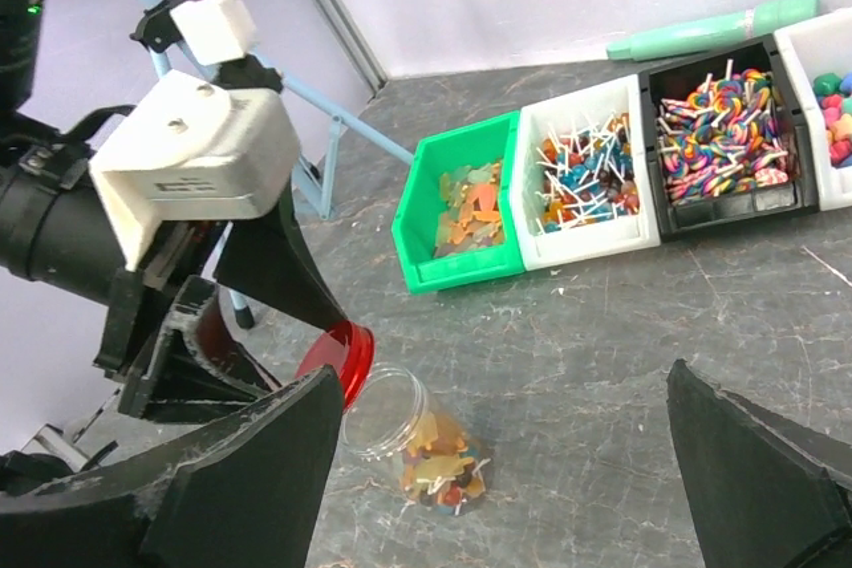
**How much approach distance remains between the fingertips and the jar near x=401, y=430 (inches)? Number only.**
3.3

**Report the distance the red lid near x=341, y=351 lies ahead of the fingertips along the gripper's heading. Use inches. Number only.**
3.9

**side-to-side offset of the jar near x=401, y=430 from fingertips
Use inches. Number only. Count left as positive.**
+2.5

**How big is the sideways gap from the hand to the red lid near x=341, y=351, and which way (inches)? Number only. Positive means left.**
+3.5

